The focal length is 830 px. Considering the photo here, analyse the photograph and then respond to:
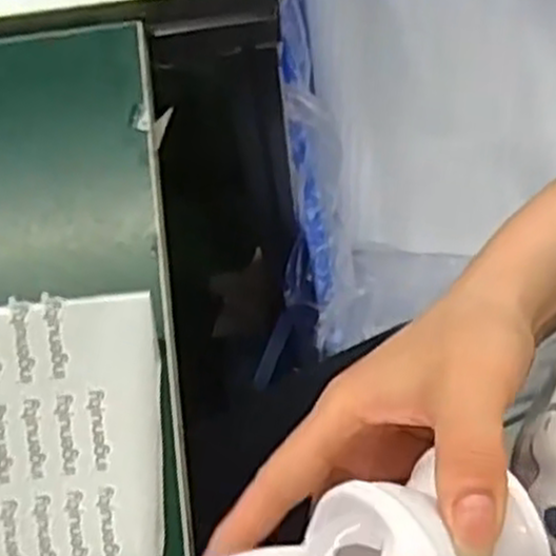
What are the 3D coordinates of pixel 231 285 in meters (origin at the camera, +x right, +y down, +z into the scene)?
(-0.066, 0.012, 1.166)

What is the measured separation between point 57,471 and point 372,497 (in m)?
0.172

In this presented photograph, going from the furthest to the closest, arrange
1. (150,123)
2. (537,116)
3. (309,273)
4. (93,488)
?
(537,116), (309,273), (150,123), (93,488)

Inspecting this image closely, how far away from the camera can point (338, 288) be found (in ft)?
2.551

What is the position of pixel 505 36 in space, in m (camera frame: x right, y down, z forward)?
(0.266, -0.282, 0.980)

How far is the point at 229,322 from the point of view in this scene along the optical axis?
3.761 ft

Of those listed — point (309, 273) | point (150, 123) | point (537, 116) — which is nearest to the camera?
point (150, 123)

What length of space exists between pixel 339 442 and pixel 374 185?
29.87 inches

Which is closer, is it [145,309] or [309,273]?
[145,309]

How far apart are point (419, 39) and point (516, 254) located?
0.747 m

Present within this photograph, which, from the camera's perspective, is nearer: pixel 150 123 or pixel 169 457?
pixel 169 457

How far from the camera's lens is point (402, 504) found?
0.256 metres

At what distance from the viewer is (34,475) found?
1.215 feet

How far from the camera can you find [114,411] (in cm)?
37.3

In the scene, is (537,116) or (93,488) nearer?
(93,488)

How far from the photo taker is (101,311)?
1.246ft

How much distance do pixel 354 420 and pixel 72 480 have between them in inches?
5.50

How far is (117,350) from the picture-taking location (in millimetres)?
379

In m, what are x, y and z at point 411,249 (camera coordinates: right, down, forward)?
(0.149, -0.032, 0.934)

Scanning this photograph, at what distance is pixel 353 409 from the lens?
310 millimetres

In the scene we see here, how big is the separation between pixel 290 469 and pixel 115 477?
94 millimetres

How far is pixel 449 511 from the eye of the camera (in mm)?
257

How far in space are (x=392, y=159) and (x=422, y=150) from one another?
39mm
